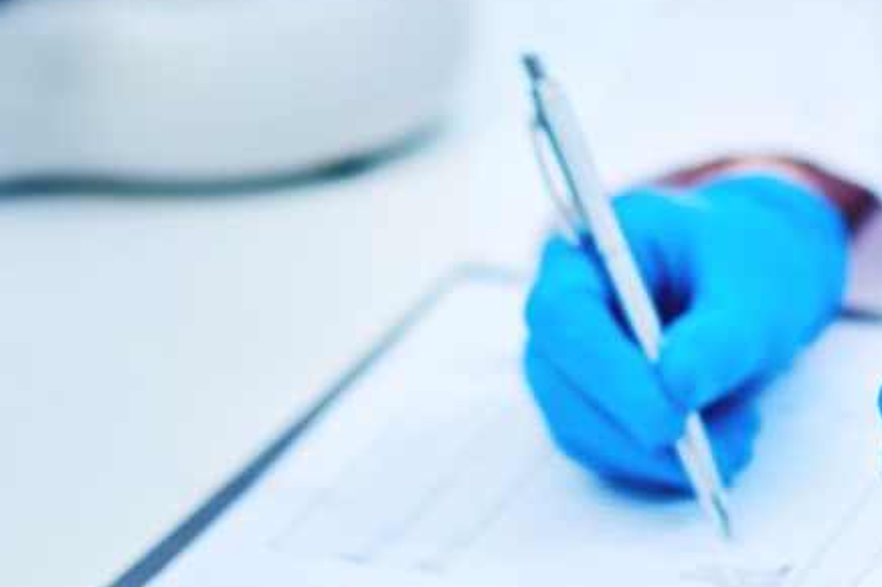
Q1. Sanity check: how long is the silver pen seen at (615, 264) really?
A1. about 5.8 inches

